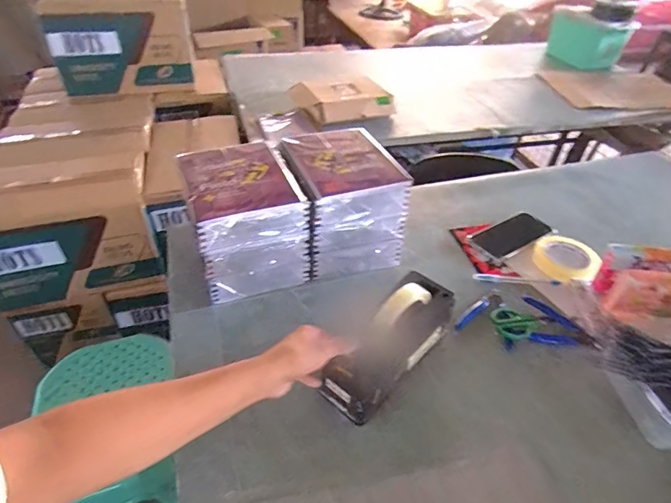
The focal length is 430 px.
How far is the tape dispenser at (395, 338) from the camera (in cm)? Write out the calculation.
Edge pixels: (441, 285), (334, 406)
Actual span across the line of sight ≈ 21.0 cm
Span in pixels = √((441 - 334)² + (406 - 285)²) = 162 px
Depth = focal length × actual span / span in pixels = 430 × 21.0 / 162 = 55.7 cm
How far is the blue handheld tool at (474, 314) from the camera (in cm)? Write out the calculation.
Edge pixels: (454, 327), (488, 299)
Actual span across the line of sight ≈ 6.9 cm
Span in pixels = √((488 - 454)² + (327 - 299)²) = 44 px
Depth = focal length × actual span / span in pixels = 430 × 6.9 / 44 = 67.4 cm
